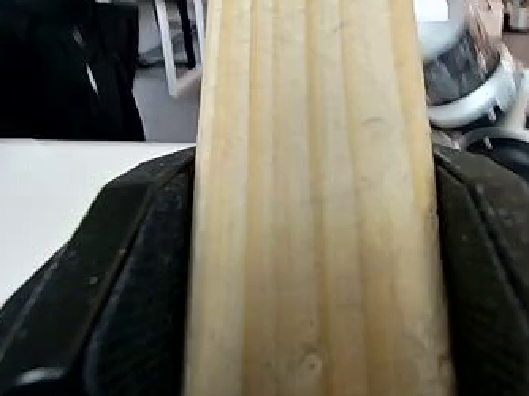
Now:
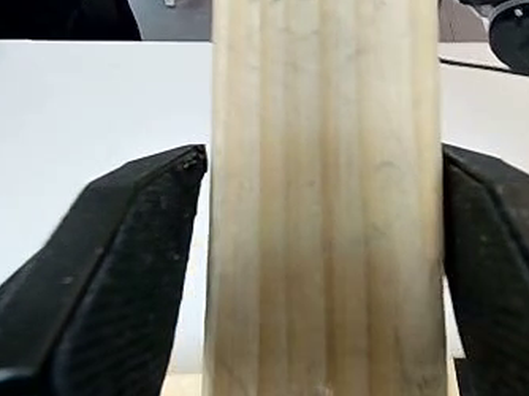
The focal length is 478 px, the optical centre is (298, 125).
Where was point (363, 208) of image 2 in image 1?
moved
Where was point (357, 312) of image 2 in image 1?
moved
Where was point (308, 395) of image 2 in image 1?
moved
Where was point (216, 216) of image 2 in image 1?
moved
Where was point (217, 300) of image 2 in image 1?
moved
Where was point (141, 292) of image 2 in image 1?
on the gripper
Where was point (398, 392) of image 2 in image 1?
moved
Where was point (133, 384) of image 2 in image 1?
on the gripper
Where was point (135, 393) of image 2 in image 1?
on the gripper
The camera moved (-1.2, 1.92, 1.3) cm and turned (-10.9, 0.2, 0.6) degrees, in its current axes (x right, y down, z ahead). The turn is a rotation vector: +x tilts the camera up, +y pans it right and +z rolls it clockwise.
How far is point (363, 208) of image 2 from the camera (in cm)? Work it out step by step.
Match in image 1: it moved, so can't triangulate
Depth by eye ~ 8.1 cm
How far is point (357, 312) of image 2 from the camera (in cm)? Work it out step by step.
Match in image 1: it moved, so can't triangulate
Depth by eye ~ 8.0 cm
